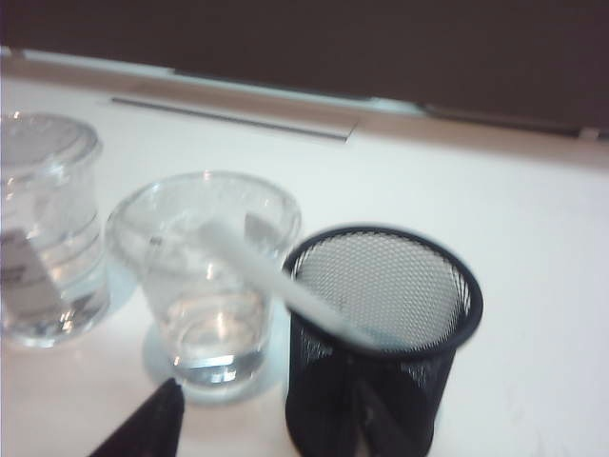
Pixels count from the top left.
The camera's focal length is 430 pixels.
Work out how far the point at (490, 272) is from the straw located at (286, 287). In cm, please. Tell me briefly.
roughly 23.8 centimetres
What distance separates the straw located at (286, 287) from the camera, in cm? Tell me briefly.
18.7 centimetres.
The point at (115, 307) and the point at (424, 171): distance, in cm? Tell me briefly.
Approximately 36.6 centimetres.
